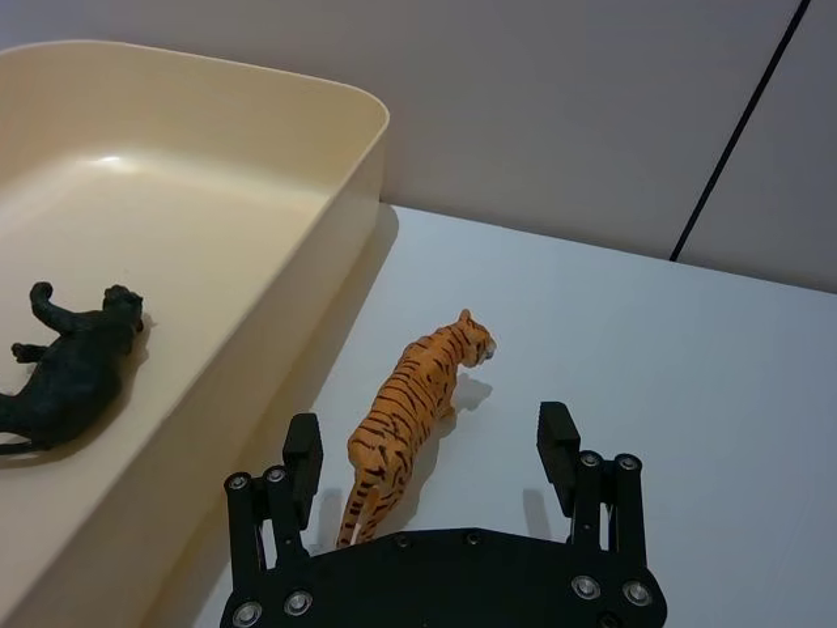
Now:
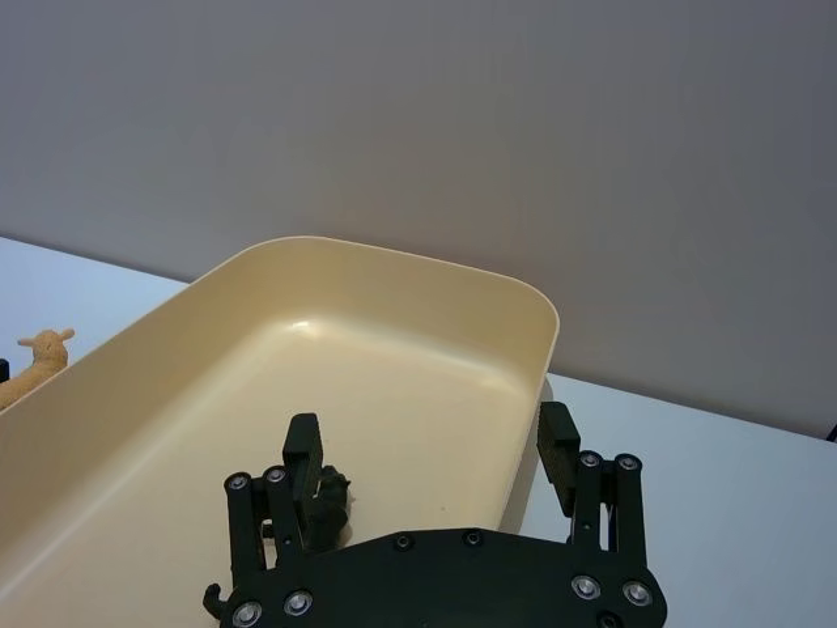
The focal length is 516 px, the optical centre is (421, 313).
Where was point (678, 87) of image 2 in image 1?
out of view
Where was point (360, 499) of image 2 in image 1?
[164, 325]
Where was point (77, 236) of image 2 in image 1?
out of view
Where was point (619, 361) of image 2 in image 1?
[465, 187]
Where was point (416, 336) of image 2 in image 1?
[245, 167]
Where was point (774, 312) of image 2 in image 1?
[612, 115]
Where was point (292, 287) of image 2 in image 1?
[92, 111]
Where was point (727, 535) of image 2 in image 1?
[557, 339]
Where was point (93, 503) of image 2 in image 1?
out of view
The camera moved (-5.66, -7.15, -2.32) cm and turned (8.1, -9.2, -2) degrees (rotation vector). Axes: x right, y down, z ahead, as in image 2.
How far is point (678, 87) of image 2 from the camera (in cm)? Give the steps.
Match in image 1: out of view, so can't triangulate
Depth ≈ 28.1 cm
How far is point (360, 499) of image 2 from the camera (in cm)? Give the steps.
Match in image 1: (164, 325)
Lens distortion: small
Without the rotation = (164, 325) rotated by (-8.1, 9.2, 2) degrees = (257, 389)
Parallax in y = 389 − 499 = -110 px
Pixels from centre = 389 − 313 = 76 px
Depth = (focal length × move down − pixels from centre × move ahead) ÷ parallax = (516 × (-7.15) − 76 × (-2.32)) ÷ (-110) = (-3689.4 − (-176.32)) ÷ (-110) = -3513.08 ÷ (-110) = 31.9 cm
